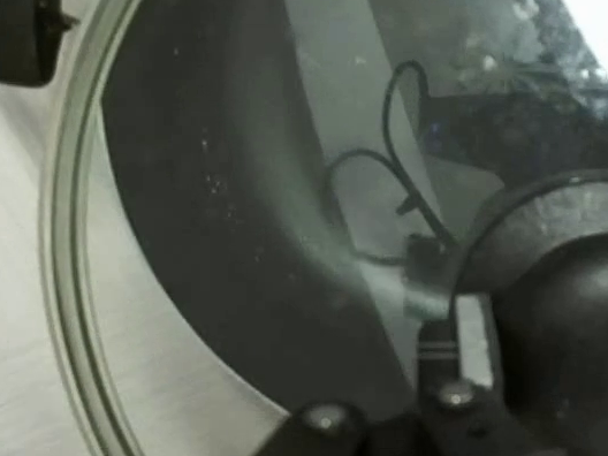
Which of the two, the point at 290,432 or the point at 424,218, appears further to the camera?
the point at 424,218

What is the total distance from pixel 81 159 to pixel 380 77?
0.075 meters

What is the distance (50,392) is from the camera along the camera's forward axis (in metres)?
0.451

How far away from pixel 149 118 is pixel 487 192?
0.277ft

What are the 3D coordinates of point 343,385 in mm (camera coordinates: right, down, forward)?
(10, 41, 219)

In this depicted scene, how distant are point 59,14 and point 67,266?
11.5cm

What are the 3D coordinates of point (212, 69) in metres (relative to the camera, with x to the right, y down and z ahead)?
(-0.021, -0.038, 0.212)

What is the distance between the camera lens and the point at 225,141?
215 millimetres

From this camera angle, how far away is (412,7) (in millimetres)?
197

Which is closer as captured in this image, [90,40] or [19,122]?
[90,40]

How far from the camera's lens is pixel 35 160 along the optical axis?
41.4 centimetres

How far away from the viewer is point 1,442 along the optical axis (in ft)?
1.532

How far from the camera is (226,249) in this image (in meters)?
0.219

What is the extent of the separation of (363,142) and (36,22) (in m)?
0.140

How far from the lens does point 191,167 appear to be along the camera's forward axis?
21.8 centimetres

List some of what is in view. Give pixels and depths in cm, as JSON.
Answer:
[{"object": "lid", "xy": [449, 116], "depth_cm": 20.0}]

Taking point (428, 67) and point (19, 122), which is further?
point (19, 122)

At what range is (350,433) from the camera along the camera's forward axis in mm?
115
